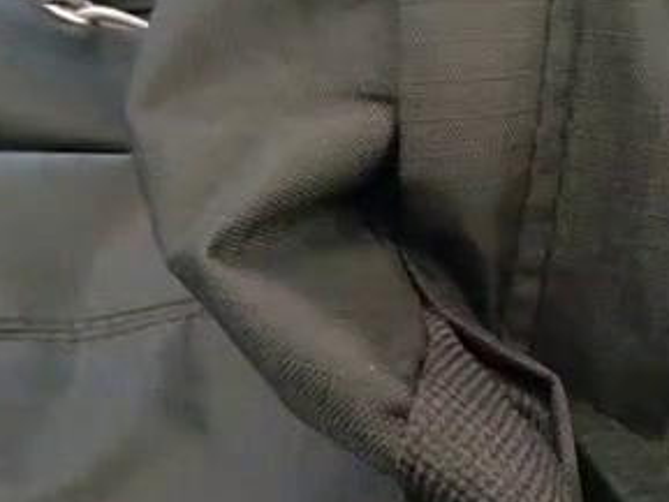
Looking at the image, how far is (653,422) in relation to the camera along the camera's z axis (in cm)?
10.8

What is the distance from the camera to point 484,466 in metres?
0.069

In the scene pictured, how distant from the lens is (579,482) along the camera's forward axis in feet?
0.247

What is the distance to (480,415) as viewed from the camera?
7.6 centimetres

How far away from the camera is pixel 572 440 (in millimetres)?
79
